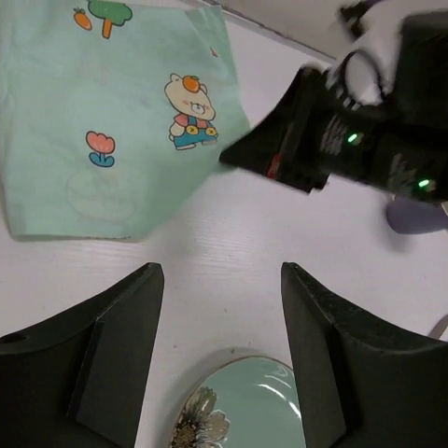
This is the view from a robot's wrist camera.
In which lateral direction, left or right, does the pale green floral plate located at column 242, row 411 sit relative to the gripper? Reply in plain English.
Right, I think.

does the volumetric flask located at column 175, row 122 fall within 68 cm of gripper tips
This photo doesn't show any volumetric flask.

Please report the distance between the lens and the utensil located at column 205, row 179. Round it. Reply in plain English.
I don't see a utensil.

